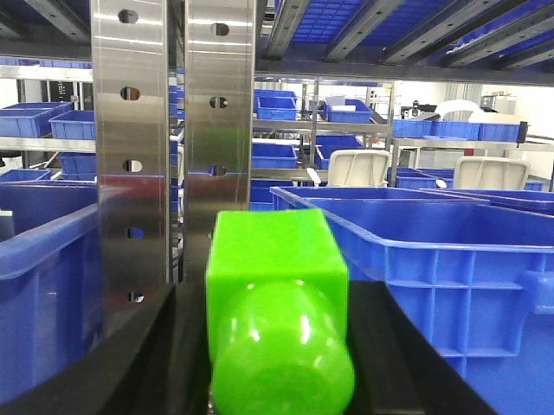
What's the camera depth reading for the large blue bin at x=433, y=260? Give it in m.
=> 0.276 m.
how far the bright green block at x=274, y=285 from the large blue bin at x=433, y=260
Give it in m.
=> 0.216 m.
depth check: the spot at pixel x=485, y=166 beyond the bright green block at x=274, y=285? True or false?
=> True.
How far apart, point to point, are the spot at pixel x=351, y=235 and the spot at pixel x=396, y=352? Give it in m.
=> 0.262 m.
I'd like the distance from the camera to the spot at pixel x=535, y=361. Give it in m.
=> 0.293 m.
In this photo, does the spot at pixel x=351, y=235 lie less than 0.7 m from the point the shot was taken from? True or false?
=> True.
